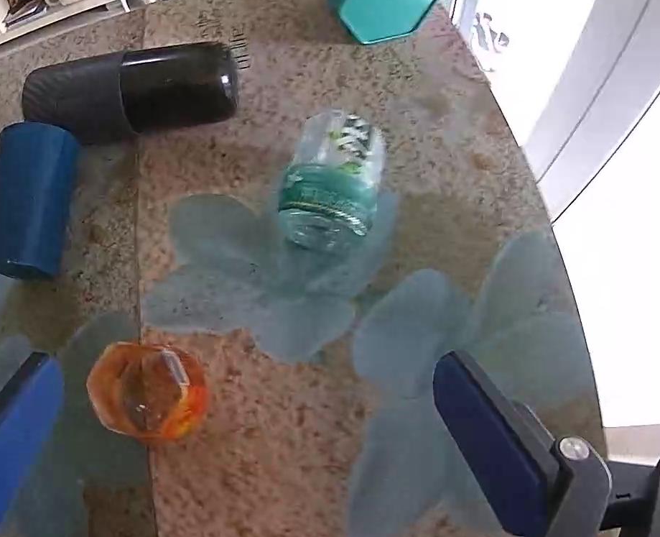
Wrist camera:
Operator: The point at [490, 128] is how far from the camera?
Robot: 35.4 centimeters
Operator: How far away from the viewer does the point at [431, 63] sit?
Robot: 37.7 centimeters
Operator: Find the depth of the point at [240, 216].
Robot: 32.6 centimeters
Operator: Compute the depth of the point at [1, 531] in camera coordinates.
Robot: 23.4 centimeters
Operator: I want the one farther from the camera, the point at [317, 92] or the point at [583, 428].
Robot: The point at [317, 92]
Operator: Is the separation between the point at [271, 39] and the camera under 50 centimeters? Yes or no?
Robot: Yes
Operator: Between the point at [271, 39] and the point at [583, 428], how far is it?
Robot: 43.7 centimeters
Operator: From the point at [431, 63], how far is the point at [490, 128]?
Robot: 8.5 centimeters
